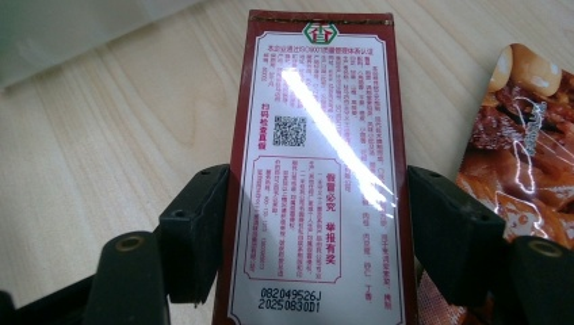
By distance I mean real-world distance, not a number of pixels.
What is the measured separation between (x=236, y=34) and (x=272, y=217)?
104 millimetres

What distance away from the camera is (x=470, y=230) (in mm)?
62

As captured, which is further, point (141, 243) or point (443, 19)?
point (443, 19)

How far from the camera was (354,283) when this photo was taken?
75mm

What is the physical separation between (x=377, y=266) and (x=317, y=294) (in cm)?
1.8

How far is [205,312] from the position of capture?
8.7cm

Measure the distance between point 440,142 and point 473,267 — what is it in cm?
7.2

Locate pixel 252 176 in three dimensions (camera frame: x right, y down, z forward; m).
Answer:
(-0.010, 0.004, 0.084)

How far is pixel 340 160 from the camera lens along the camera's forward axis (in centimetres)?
8.4

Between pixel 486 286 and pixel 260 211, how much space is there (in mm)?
56

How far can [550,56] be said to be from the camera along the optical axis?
0.460ft

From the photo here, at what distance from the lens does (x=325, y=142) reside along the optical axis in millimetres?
86

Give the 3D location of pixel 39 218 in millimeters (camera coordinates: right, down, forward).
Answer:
(-97, 22, 114)

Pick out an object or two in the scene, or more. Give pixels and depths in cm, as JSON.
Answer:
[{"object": "dark-red box", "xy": [318, 176], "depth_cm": 8.3}, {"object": "snack bag", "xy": [520, 148], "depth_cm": 11.4}]

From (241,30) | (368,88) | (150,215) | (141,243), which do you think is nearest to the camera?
(141,243)

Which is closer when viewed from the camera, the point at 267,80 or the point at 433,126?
the point at 267,80

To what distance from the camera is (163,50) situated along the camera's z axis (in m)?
0.141

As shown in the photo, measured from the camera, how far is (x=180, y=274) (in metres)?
0.065
